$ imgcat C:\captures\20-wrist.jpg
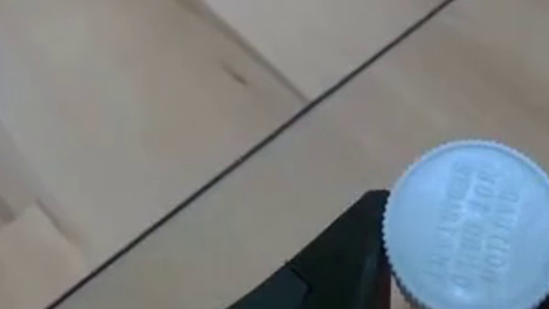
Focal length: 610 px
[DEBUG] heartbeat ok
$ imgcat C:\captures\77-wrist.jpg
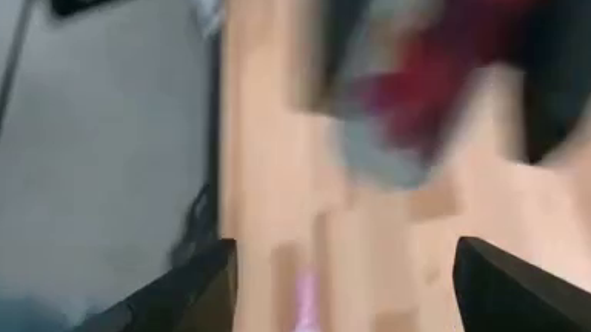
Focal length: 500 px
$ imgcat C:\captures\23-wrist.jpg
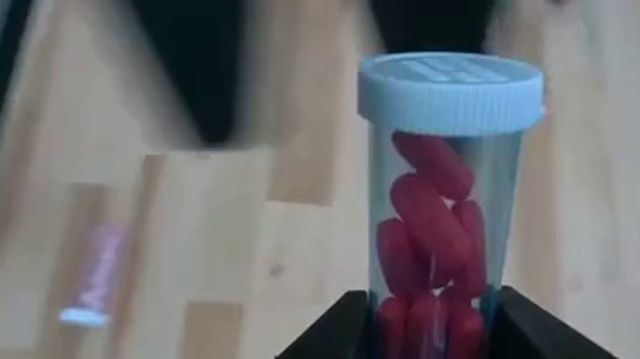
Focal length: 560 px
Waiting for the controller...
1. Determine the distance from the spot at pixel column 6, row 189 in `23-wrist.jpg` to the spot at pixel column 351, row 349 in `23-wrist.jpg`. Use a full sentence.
As the crow flies, the spot at pixel column 6, row 189 in `23-wrist.jpg` to the spot at pixel column 351, row 349 in `23-wrist.jpg` is 37.9 cm.
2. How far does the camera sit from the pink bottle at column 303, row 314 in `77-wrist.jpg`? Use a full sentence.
The estimated depth of the pink bottle at column 303, row 314 in `77-wrist.jpg` from the camera is 43.2 cm.
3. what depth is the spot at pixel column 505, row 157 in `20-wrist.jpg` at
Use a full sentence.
The camera sees the spot at pixel column 505, row 157 in `20-wrist.jpg` at a depth of 8.3 cm.
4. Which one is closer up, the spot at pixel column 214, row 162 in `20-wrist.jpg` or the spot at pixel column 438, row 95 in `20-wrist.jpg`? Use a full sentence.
For the spot at pixel column 214, row 162 in `20-wrist.jpg` versus the spot at pixel column 438, row 95 in `20-wrist.jpg`, closer to the camera is the spot at pixel column 438, row 95 in `20-wrist.jpg`.
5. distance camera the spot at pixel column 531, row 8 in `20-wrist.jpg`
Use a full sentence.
Judging by eye, the spot at pixel column 531, row 8 in `20-wrist.jpg` is 17.4 cm from the camera.
